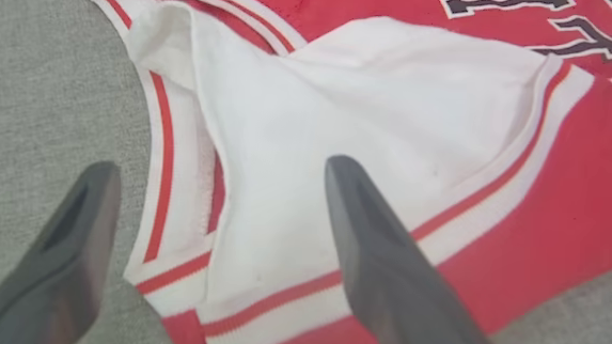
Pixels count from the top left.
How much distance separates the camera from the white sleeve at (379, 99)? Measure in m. ~0.177m.
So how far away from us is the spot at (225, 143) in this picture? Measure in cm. ~15.8cm.
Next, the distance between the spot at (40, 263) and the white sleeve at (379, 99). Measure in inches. ~4.9in.
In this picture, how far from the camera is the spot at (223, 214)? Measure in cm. ~15.4cm.
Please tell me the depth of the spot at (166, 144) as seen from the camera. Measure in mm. ~180mm.
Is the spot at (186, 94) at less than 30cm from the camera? Yes.
